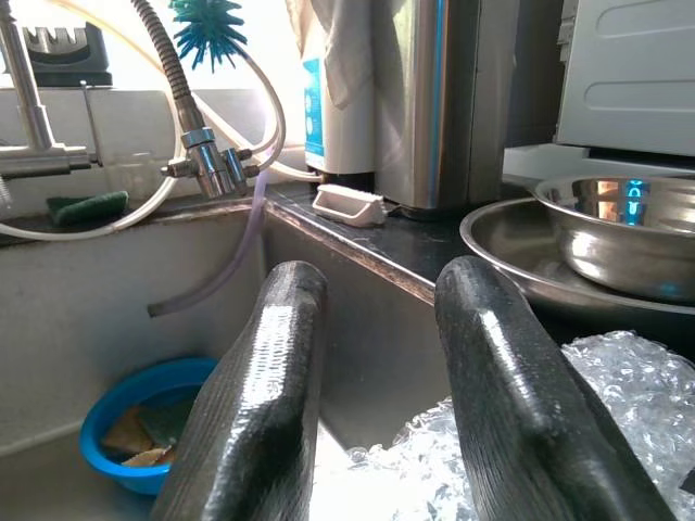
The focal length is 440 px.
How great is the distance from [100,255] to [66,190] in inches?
2.96

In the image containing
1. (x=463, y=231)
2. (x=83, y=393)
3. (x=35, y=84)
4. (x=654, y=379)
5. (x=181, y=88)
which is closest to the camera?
(x=654, y=379)

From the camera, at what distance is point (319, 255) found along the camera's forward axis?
39.6 centimetres

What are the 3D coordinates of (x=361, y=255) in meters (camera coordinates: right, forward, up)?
(0.008, 0.338, 0.003)

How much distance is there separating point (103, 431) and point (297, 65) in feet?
1.450

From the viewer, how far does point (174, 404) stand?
480mm

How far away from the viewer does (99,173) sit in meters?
0.447

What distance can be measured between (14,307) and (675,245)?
530 millimetres

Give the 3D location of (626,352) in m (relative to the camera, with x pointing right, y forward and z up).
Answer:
(0.103, 0.162, -0.035)

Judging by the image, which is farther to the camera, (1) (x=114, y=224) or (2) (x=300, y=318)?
(1) (x=114, y=224)

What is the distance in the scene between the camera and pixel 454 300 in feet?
0.292

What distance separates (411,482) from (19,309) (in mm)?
460

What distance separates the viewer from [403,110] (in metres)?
0.391

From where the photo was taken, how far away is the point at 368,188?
0.476 metres

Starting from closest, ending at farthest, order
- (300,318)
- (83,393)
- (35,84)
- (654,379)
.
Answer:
(300,318) < (654,379) < (35,84) < (83,393)

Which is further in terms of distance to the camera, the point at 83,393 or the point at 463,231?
the point at 83,393

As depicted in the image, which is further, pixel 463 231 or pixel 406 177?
pixel 406 177

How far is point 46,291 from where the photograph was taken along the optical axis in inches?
16.84

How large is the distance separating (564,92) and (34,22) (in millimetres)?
614

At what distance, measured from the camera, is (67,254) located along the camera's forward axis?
42.8 centimetres

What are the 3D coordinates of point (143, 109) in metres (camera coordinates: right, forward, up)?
(-0.219, 0.459, 0.160)

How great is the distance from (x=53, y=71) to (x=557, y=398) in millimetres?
535

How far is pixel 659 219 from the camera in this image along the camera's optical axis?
27.4 centimetres
